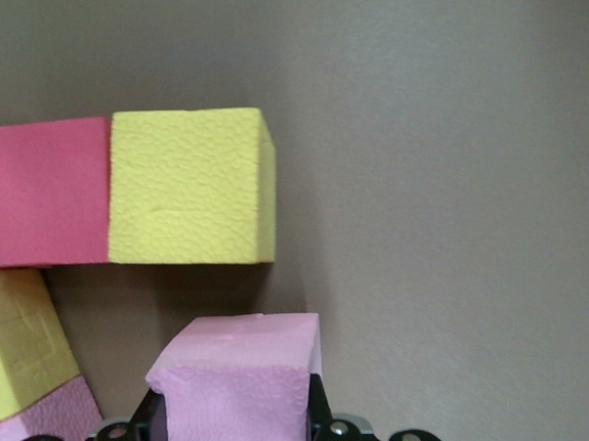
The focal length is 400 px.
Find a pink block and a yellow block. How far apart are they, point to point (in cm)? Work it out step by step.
Pink block: at (42, 173), depth ≈ 16.2 cm
Yellow block: at (193, 199), depth ≈ 15.2 cm
Offset in the image plane ≈ 6.5 cm
Depth offset = 16.2 - 15.2 = 1.0 cm
Total distance = sqrt(offset in the image plane^2 + depth offset^2) = sqrt(6.5^2 + 1.0^2) = 6.6 cm
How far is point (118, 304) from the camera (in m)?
0.217
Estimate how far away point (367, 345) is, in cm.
20.2
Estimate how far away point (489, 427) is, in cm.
19.5
